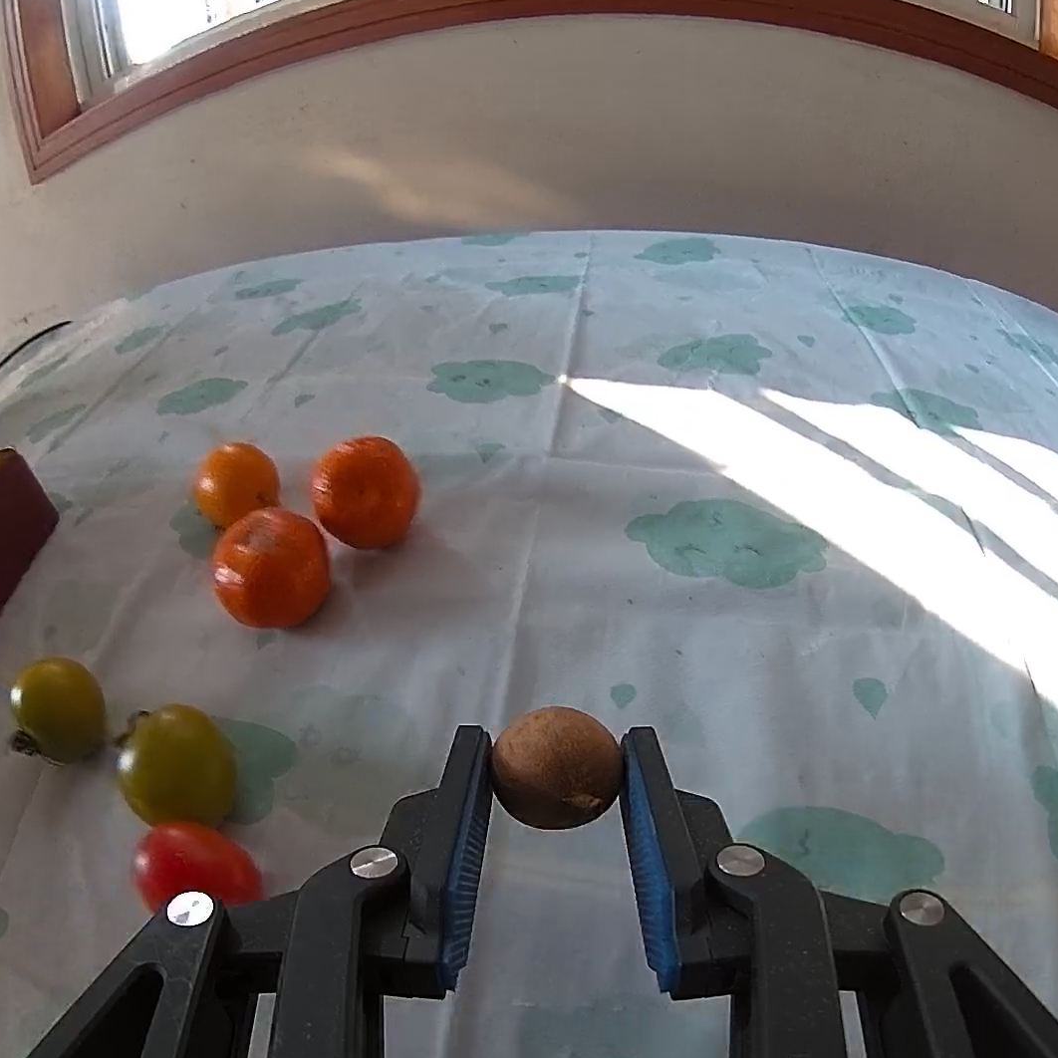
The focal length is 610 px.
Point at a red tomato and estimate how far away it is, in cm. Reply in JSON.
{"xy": [177, 854], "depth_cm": 11.6}
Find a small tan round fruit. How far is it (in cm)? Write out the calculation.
Location: (554, 759)
Edges: (492, 767), (622, 767)
Span in the image = 622 − 492 = 130 px
Physical span ≈ 2.3 cm
Depth = focal length × physical span / span in the image = 610 × 2.3 / 130 = 10.8 cm
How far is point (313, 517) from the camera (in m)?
0.23
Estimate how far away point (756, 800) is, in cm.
15.0
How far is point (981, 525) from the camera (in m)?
0.21
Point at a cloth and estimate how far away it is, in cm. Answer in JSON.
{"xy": [853, 526], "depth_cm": 21.4}
